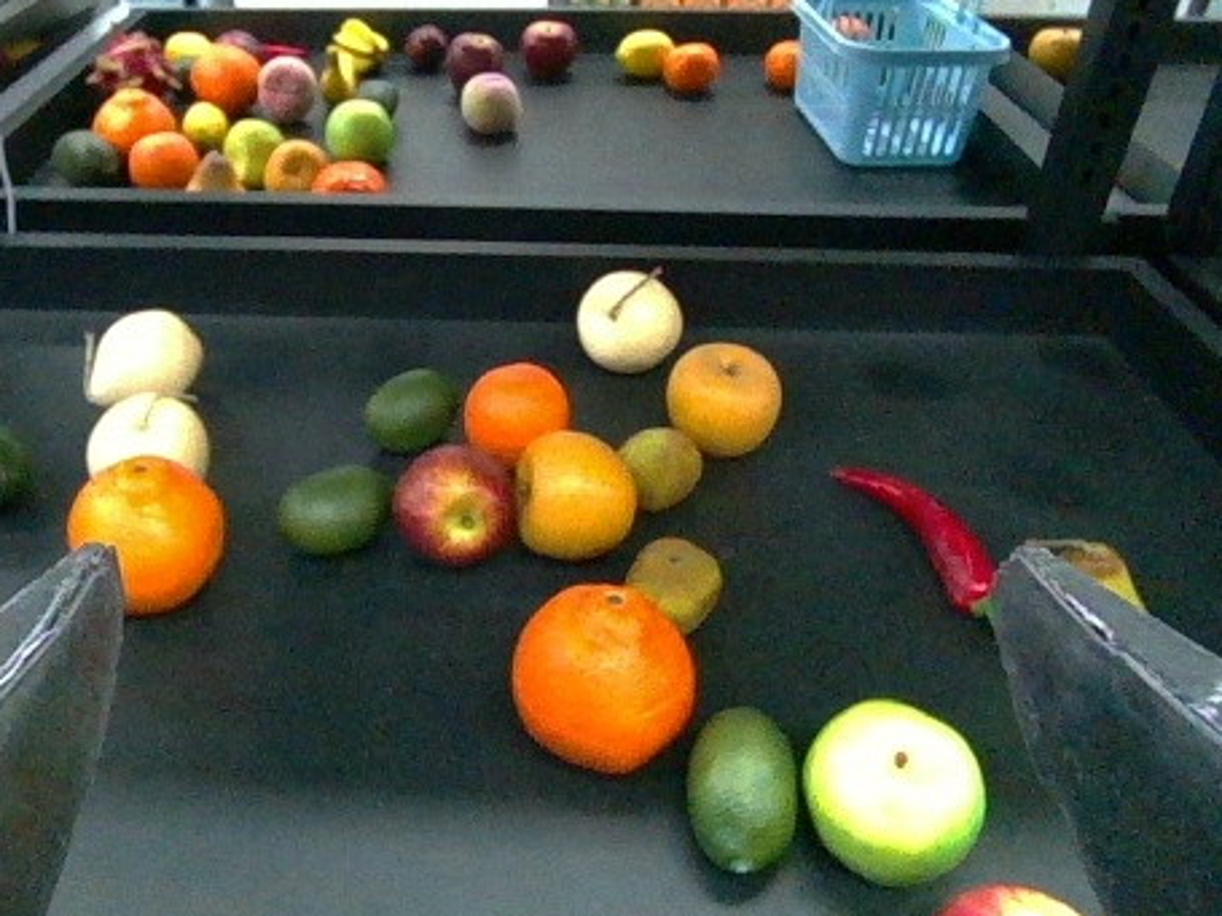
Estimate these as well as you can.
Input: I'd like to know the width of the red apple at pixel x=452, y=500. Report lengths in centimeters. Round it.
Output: 8
